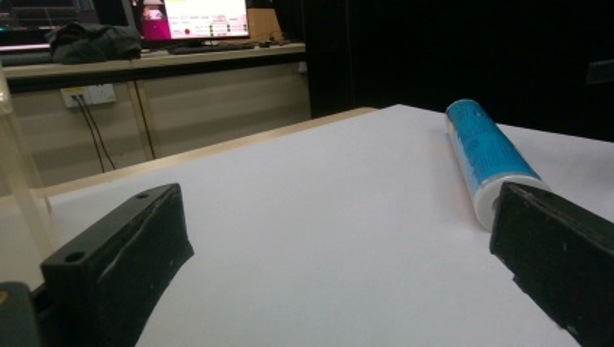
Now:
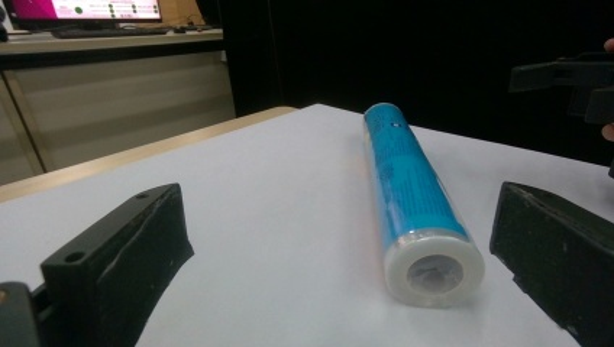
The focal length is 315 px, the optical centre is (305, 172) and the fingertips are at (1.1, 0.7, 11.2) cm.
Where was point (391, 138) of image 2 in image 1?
[475, 123]
